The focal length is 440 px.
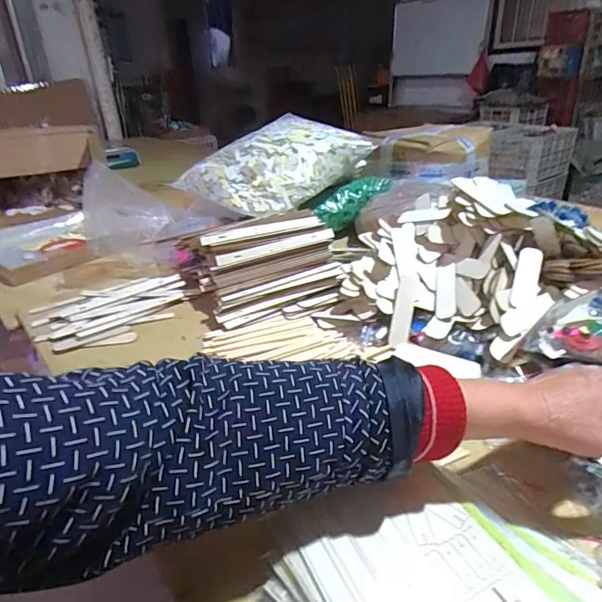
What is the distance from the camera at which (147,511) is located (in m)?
0.255

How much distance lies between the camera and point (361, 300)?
0.631 m

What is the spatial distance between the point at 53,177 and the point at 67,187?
1.82 inches

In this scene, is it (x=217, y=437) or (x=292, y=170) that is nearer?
(x=217, y=437)

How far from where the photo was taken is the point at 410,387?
31.7cm

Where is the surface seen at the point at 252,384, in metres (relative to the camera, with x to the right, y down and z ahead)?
(-0.032, 0.056, 0.299)

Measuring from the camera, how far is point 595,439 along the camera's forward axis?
0.323m

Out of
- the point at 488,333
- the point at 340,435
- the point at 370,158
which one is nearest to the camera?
the point at 340,435

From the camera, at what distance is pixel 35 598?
87.6cm

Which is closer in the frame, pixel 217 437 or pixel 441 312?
pixel 217 437

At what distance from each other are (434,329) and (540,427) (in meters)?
0.263

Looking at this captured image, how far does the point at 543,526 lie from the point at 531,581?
0.082 m

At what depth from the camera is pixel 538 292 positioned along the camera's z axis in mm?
569

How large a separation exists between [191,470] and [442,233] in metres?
0.521

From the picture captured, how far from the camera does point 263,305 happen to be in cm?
65.7

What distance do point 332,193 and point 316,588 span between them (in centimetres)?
74.5

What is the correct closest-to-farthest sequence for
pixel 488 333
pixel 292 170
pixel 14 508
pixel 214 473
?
pixel 14 508 → pixel 214 473 → pixel 488 333 → pixel 292 170

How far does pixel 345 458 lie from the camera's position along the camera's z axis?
11.77 inches

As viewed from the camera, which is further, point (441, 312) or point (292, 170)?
point (292, 170)

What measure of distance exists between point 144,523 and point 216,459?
5.0cm

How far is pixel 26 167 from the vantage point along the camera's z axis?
1.184 m

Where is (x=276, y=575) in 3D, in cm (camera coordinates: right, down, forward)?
(-1.8, 19.7, 32.1)

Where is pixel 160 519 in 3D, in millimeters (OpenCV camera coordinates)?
(-80, 125, 256)
